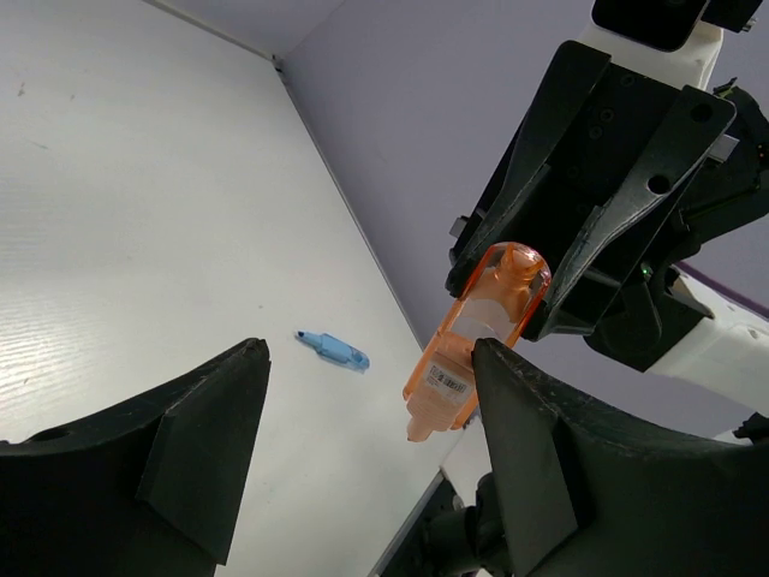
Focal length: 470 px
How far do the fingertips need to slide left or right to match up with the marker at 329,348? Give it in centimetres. Left: 6.0 centimetres
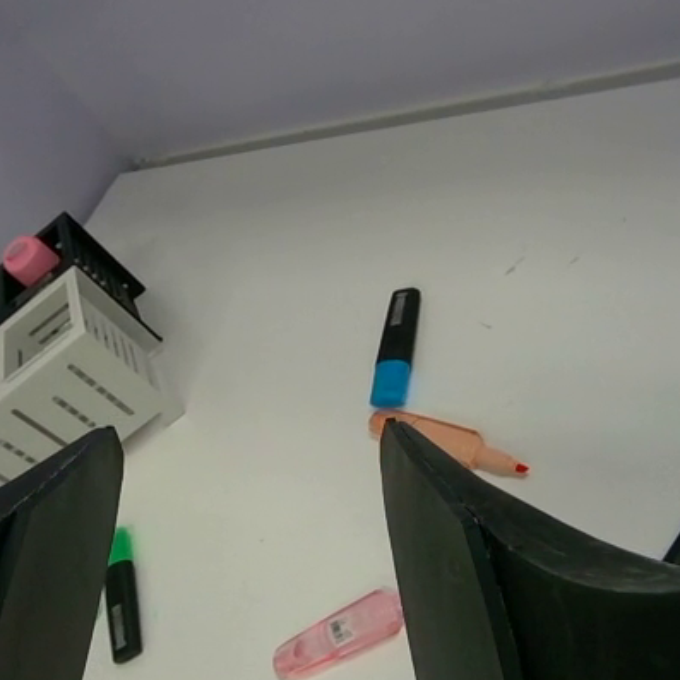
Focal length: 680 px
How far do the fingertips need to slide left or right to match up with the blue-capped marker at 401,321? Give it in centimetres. Right: 10.3 centimetres
